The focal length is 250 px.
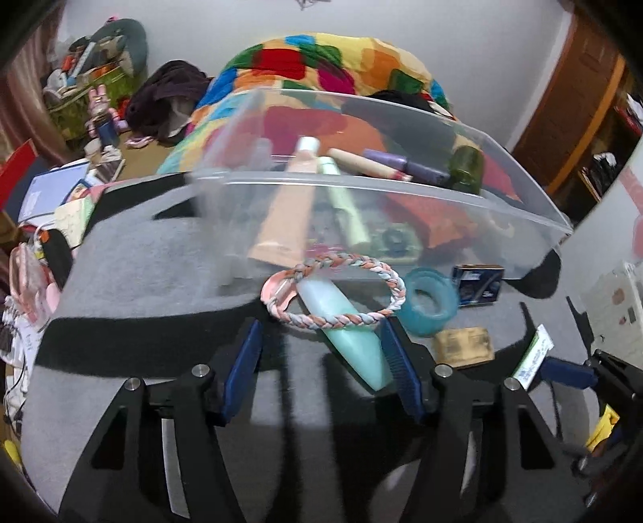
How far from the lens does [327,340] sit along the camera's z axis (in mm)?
127

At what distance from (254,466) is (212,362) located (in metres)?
0.059

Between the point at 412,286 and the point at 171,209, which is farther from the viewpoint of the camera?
the point at 171,209

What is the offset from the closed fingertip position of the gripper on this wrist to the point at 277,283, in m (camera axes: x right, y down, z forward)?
(-0.024, -0.022, 0.002)

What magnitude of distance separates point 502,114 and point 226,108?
7.483ft

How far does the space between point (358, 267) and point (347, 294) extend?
0.017 meters

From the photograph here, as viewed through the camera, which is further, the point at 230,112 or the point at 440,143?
the point at 230,112

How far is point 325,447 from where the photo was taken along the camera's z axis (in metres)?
0.092

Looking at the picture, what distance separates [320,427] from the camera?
98mm

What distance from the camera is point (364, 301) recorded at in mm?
139

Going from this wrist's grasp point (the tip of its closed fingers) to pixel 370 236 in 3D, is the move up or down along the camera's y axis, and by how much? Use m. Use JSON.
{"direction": "up", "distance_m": 0.046}

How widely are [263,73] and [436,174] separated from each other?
593mm

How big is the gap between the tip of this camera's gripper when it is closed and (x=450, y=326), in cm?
8.5

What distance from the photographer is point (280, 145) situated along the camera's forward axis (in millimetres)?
227

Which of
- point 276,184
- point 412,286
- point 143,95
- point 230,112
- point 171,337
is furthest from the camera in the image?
point 143,95

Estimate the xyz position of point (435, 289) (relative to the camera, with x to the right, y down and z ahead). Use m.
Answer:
(0.070, 0.018, 0.139)

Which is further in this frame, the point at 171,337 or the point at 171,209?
the point at 171,209

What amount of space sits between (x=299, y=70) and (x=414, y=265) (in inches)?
26.60

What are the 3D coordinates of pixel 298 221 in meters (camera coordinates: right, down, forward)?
(-0.010, -0.017, 0.107)

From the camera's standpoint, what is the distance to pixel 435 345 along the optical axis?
0.127 m

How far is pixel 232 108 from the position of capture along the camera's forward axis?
1.450 feet

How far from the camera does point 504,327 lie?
143 millimetres

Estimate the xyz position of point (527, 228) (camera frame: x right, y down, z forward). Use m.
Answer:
(0.129, -0.019, 0.115)

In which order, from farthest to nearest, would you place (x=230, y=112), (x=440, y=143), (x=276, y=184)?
(x=230, y=112)
(x=440, y=143)
(x=276, y=184)

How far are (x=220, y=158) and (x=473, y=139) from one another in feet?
0.862

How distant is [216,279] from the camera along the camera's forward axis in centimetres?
13.8

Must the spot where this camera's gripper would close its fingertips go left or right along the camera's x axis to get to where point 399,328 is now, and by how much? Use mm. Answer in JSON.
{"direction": "right", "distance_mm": 34}
